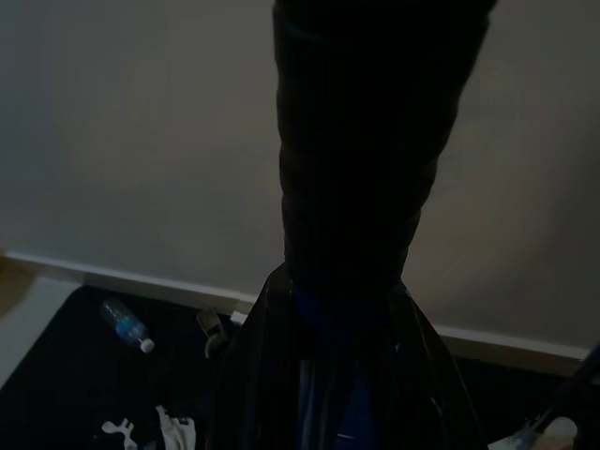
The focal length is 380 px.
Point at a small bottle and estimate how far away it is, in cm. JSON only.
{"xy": [125, 328], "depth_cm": 91.2}
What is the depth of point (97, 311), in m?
1.02
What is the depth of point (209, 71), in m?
0.43
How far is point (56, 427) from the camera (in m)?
0.84
